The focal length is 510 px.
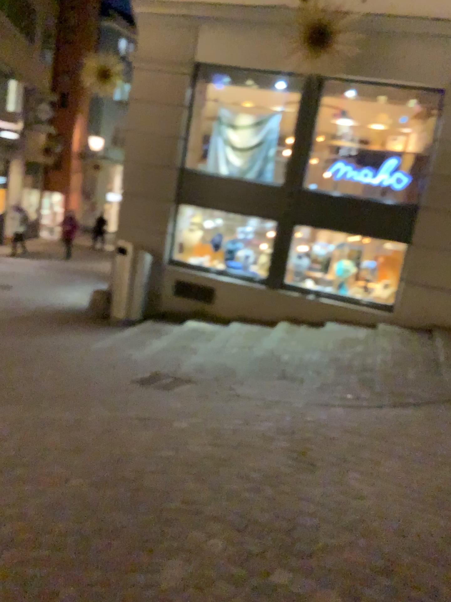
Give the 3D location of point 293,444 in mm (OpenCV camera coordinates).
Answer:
(446, 969, 3291)

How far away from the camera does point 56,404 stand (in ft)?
12.1

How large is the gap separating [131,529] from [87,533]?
0.62ft

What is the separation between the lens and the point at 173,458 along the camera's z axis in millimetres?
2961

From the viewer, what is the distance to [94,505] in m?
2.39

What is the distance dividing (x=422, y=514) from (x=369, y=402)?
169cm

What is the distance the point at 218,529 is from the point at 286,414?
166 centimetres

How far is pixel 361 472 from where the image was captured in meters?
2.94

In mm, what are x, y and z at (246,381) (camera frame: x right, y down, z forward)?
(201, 791, 4656)

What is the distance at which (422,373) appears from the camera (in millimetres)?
4992

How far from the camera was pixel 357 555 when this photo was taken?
2.16 metres

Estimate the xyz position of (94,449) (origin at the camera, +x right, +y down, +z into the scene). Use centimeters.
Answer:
(-77, 91, 300)

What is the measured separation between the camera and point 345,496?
2.65 metres

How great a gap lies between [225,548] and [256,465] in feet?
2.66

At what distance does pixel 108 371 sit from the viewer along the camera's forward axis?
464 centimetres

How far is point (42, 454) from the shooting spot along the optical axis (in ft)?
9.47
